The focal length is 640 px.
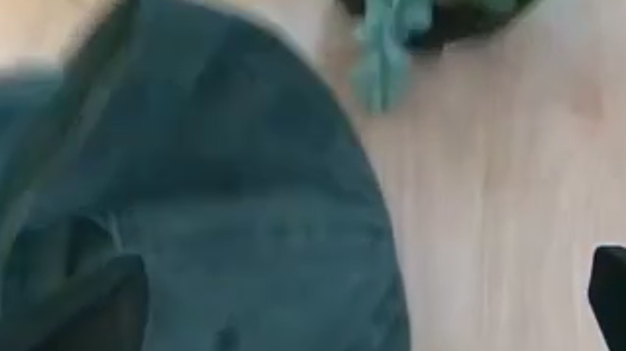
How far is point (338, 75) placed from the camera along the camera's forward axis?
0.895 feet

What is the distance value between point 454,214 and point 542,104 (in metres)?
0.062

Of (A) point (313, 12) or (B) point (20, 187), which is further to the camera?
(A) point (313, 12)

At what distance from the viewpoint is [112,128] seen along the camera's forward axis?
0.196 m

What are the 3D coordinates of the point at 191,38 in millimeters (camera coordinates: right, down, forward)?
(-37, -42, 194)

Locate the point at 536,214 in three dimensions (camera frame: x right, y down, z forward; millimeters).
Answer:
(86, 15, 246)

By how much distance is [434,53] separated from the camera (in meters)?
0.265

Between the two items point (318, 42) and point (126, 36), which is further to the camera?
point (318, 42)

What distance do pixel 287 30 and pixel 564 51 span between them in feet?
0.393

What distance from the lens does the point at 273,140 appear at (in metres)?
0.224

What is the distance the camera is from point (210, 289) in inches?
8.58

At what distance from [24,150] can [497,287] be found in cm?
17.1

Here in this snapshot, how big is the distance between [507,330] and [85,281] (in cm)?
17.7

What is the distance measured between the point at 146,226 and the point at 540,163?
0.154 metres

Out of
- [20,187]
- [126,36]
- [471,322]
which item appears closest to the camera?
[126,36]

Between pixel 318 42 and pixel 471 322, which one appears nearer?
pixel 471 322

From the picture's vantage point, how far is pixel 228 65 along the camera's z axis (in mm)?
211

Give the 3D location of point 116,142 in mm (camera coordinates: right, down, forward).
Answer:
(-62, -11, 201)

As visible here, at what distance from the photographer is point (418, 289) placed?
0.238 metres

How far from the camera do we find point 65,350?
0.078 m

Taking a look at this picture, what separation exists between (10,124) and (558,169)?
0.199m

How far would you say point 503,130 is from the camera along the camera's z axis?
10.22 inches

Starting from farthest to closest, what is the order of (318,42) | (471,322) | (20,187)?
(318,42), (471,322), (20,187)
